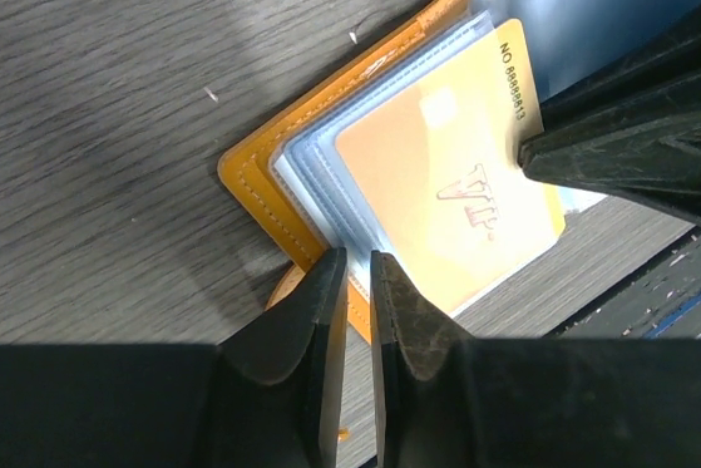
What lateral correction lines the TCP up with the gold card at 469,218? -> Right by 3.4 cm
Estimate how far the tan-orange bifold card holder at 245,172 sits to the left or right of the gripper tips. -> Left by 2.4 cm
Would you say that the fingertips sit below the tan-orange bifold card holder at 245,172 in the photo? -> Yes
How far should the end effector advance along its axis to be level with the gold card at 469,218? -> Approx. 1.3 cm
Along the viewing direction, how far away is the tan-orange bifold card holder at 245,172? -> Approx. 12.4 cm
